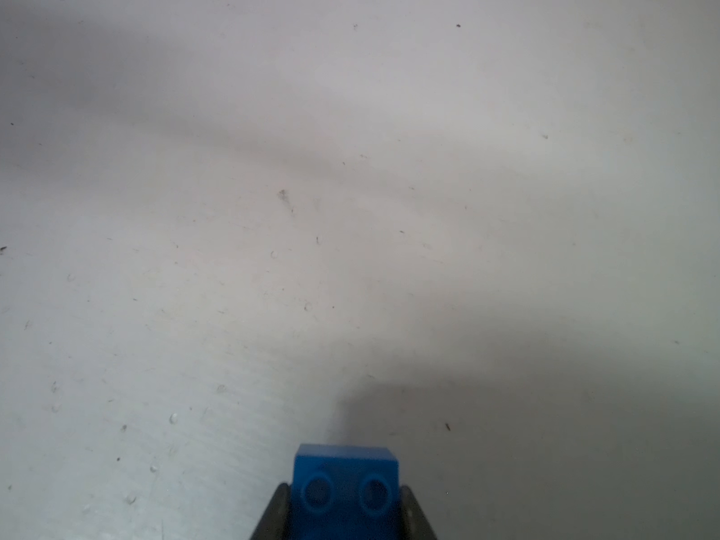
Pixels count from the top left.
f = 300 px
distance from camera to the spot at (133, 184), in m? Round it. It's about 0.16 metres away.
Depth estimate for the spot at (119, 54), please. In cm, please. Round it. 18 centimetres or so.
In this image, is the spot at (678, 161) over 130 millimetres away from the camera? Yes
